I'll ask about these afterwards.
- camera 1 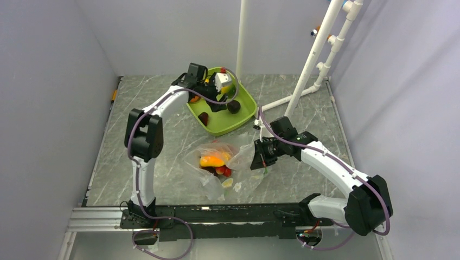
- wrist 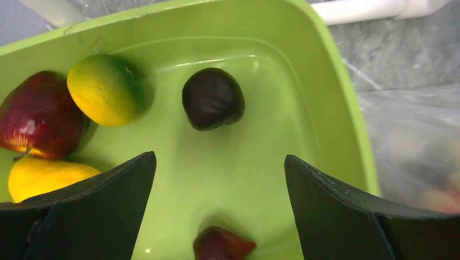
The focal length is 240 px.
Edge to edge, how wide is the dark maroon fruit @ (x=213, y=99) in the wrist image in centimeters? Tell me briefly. The dark maroon fruit @ (x=213, y=99) in the wrist image: about 5.9cm.
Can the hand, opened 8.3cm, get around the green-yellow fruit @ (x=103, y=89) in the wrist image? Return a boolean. True
